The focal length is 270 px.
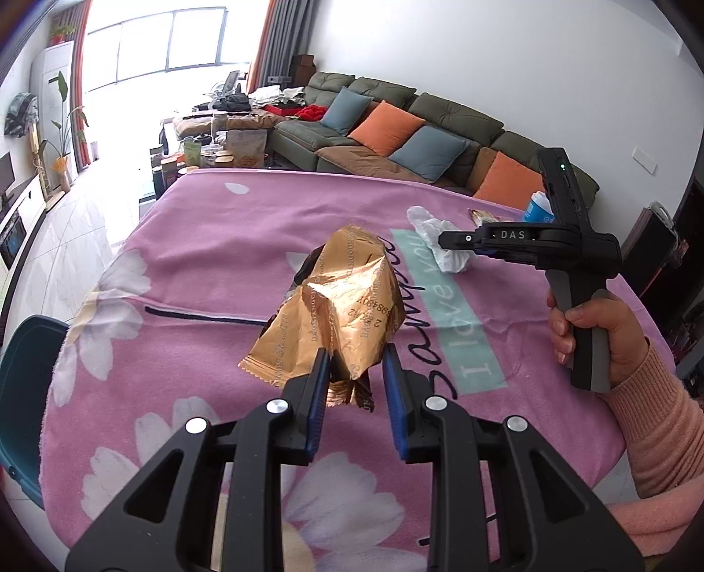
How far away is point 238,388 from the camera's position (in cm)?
13.1

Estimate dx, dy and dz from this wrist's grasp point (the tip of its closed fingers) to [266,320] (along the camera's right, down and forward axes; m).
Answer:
(-0.058, -0.011, 0.038)

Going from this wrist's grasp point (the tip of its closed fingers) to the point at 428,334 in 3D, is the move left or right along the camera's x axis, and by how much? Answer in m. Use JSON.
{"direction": "right", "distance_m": 0.055}

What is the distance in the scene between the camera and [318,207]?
28.7 centimetres

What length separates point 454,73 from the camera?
1.439 meters

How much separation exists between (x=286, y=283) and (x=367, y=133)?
1860mm

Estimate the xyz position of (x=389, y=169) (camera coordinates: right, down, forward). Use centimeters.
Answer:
(19.4, -65.0, 143.6)

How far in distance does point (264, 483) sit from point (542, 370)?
0.237 metres

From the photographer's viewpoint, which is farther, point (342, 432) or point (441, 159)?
point (441, 159)

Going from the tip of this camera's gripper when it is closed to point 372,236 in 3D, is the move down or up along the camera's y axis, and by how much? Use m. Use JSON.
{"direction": "up", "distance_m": 0.062}

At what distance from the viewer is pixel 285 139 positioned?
1.841m

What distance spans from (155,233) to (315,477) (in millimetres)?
233

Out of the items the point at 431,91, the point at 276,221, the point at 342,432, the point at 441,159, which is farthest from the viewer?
the point at 431,91

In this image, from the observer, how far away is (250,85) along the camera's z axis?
2541 millimetres

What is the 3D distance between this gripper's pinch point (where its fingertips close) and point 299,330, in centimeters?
3.0

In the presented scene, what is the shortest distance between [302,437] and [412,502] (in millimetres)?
91

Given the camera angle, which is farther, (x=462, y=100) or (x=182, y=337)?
(x=462, y=100)

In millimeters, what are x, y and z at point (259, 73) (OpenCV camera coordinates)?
(-1209, -2635, 2472)

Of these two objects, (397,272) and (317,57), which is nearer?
(397,272)

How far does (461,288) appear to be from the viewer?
245 millimetres

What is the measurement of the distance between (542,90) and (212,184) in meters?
1.887

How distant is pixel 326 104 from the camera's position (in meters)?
2.099

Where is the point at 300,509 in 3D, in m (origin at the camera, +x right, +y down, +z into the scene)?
(-0.026, 0.107, 0.093)

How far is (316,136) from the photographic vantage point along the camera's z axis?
1662 mm

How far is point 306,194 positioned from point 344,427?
0.845 ft

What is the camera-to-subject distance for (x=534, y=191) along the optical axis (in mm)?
1095

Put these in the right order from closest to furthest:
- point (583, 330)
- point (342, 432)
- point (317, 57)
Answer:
point (342, 432), point (583, 330), point (317, 57)
